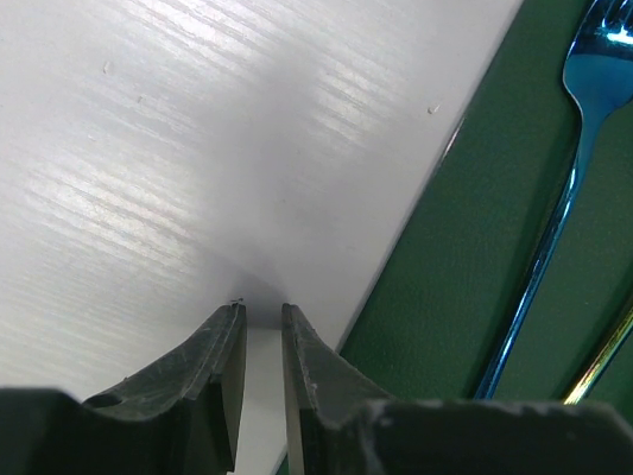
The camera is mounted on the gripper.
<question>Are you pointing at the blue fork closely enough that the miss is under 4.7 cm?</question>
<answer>no</answer>
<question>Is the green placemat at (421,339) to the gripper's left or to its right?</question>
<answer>Should be right.</answer>
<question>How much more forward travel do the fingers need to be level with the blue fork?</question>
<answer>I'd say 3.9 cm.</answer>
